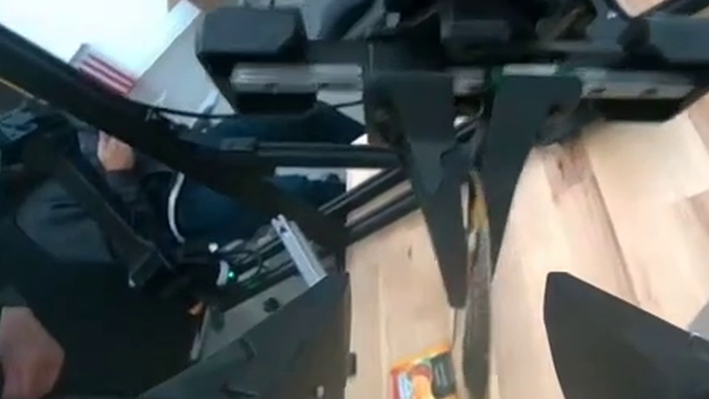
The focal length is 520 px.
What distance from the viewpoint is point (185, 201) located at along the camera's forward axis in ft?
5.416

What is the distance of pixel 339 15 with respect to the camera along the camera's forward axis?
0.840 meters

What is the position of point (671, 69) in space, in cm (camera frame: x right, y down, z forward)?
(11.5, -4.7, 17.7)

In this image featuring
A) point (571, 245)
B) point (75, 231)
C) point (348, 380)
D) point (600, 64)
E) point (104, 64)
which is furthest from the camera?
point (104, 64)

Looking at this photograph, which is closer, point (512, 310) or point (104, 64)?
point (512, 310)

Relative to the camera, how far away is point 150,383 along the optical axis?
2117 mm

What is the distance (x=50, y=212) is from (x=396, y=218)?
1283mm

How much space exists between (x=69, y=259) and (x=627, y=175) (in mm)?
1680

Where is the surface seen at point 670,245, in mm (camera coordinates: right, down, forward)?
(254, 37, 390)

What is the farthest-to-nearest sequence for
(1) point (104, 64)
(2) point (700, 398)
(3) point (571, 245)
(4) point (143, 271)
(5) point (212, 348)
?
(1) point (104, 64) > (5) point (212, 348) > (4) point (143, 271) > (3) point (571, 245) > (2) point (700, 398)

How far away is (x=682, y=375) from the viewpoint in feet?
0.198

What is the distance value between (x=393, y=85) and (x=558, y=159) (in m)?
0.394

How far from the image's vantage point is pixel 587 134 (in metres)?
0.497

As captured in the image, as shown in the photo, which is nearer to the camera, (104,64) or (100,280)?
(100,280)

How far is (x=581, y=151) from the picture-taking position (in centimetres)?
49.4

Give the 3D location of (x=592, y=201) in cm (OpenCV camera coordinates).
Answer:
(22.2, 0.1, 46.1)

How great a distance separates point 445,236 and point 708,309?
298 mm

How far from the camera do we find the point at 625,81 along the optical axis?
7.12 inches

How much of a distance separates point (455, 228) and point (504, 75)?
0.053 meters

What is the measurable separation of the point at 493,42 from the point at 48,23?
5.837 metres

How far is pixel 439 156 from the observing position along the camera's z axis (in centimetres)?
17.1

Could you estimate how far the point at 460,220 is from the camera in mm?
169

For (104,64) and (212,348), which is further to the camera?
(104,64)
